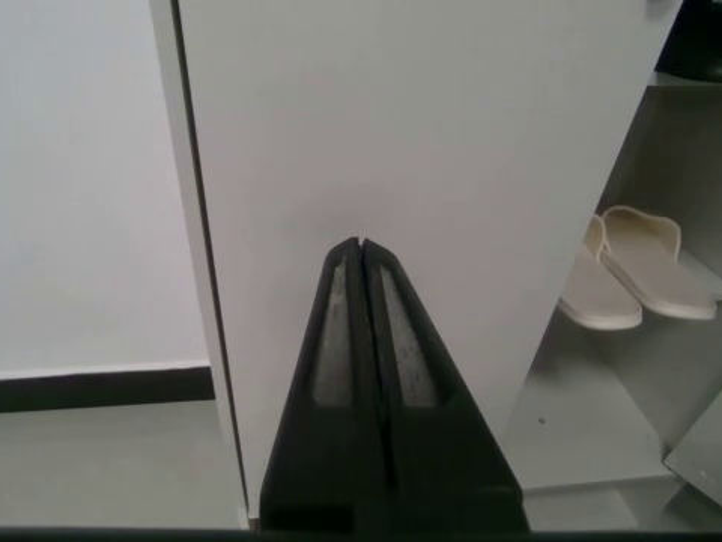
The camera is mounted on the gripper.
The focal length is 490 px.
Depth ordering question: pixel <230, 85> in front of pixel <527, 228> relative to the camera? Yes or no?
Yes.
Which sits closer to the camera, pixel <596, 66> or pixel <637, 356>, in this frame? Tell me briefly.
Looking at pixel <596, 66> and pixel <637, 356>, the camera sits closer to pixel <596, 66>.
Camera-to-pixel <632, 369> range? Tell me briefly.
The camera is separated from pixel <632, 369> by 22.5 inches.
Please report the distance between the lens and pixel <89, 32>. Tell me briefly.
In camera coordinates, pixel <89, 32> has a depth of 15.3 inches.
Can you tell how far pixel <3, 182> is from the camera? Tell me briefly.
Pixel <3, 182> appears at a camera distance of 17.6 inches.
how far between pixel <527, 228> and pixel <637, 356>
Tell me briefly.
The estimated distance from pixel <637, 356> to pixel <527, 228> is 14.9 inches.
How far off is pixel <89, 32> from pixel <596, 66>? Tell me briefly.
distance from pixel <596, 66> to pixel <89, 32> is roughly 14.9 inches
